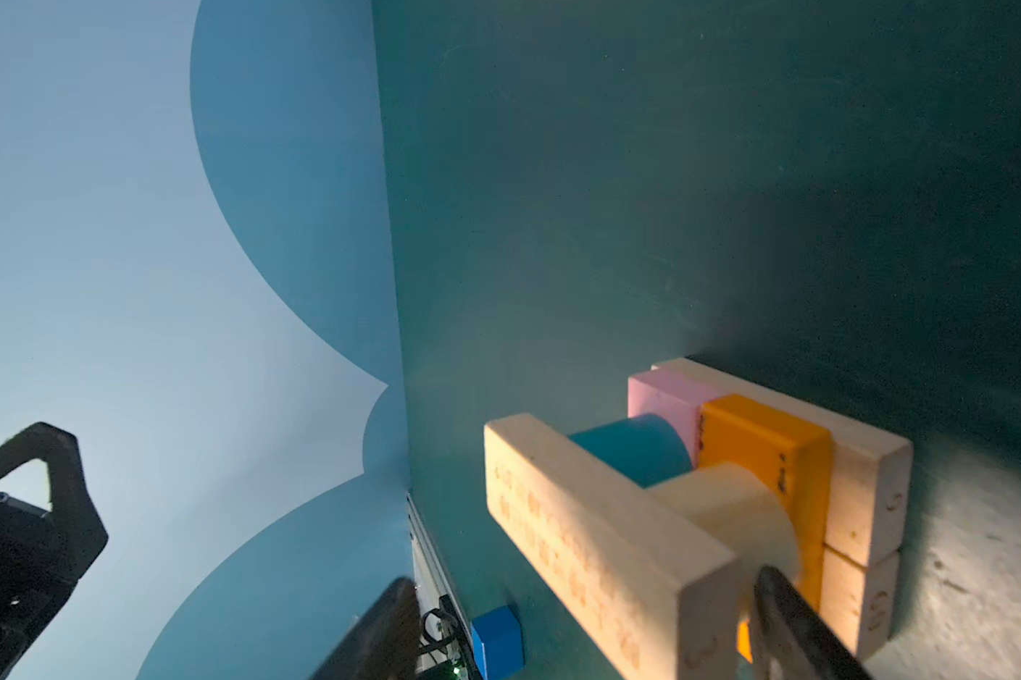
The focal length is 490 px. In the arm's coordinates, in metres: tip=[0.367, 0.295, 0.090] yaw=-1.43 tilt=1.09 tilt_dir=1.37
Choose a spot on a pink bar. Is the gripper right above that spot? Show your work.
Pink bar: pixel (665, 395)
Where the gripper would land: (577, 594)
Gap right in the picture ~ -0.027 m, after correcting for the viewing angle (in raw pixels, the point is right of the landing spot)
Gap up in the picture ~ 0.024 m
Picture right, in the arm's axes = (cos(yaw), sin(yaw)) = (cos(-1.43), sin(-1.43)) = (0.140, -0.990)
Picture up, in the arm's axes = (-sin(yaw), cos(yaw)) = (0.990, 0.140)
Move = gap right * picture right + gap up * picture up = -0.027 * (0.140, -0.990) + 0.024 * (0.990, 0.140) = (0.020, 0.030) m
Goal = tip + move = (0.367, 0.295) + (0.020, 0.030) = (0.387, 0.325) m
Length of the move = sqrt(0.020**2 + 0.030**2) = 0.036 m
Lined up (within 0.02 m)? 0.036 >= 0.02, so no
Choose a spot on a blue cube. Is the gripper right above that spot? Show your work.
Blue cube: pixel (496, 636)
Where the gripper would land: (577, 594)
Gap right in the picture ~ -0.222 m
Gap up in the picture ~ -0.200 m
Picture right, in the arm's axes = (cos(yaw), sin(yaw)) = (cos(-1.43), sin(-1.43)) = (0.140, -0.990)
Picture up, in the arm's axes = (-sin(yaw), cos(yaw)) = (0.990, 0.140)
Move = gap right * picture right + gap up * picture up = -0.222 * (0.140, -0.990) + (-0.200) * (0.990, 0.140) = (-0.229, 0.192) m
Goal = tip + move = (0.367, 0.295) + (-0.229, 0.192) = (0.138, 0.487) m
Length of the move = sqrt((-0.229)**2 + 0.192**2) = 0.299 m
Lined up (within 0.02 m)? 0.299 >= 0.02, so no
